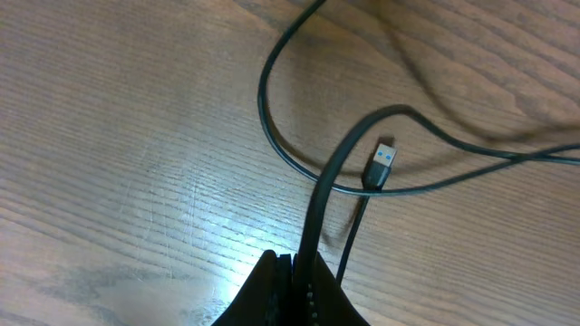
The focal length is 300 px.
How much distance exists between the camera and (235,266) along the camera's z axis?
0.22 m

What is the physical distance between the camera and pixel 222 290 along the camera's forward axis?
0.22 m

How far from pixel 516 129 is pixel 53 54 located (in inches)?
12.37

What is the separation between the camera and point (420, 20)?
0.19m

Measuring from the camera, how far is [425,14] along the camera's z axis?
0.19 metres

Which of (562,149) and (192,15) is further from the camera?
(562,149)

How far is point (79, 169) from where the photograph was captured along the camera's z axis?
0.20 meters

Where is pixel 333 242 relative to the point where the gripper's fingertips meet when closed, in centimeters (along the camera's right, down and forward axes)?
(3.1, 2.4, 12.0)

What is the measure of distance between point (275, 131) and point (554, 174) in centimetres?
20.3

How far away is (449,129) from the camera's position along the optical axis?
202 millimetres

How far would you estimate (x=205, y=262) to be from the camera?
0.22m

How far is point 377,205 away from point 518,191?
10.4 centimetres

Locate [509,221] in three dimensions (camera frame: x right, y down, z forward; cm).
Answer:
(16.1, 4.3, 21.6)

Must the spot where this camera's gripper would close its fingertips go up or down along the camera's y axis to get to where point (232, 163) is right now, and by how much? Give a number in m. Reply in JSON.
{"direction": "up", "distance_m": 0.034}

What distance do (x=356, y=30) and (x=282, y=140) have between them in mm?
86

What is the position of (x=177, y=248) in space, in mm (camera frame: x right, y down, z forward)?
(-84, 62, 214)

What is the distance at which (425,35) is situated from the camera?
191 mm

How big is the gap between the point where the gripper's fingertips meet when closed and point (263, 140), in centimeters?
11.8

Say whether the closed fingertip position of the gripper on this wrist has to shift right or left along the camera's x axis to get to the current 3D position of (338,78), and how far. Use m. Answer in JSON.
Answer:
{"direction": "right", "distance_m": 0.031}

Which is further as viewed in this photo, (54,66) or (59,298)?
(59,298)

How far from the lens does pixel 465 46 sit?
193mm

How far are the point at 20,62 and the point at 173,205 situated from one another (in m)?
0.13

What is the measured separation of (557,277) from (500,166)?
105 millimetres

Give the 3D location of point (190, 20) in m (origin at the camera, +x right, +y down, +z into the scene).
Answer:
(-0.065, -0.091, 0.186)
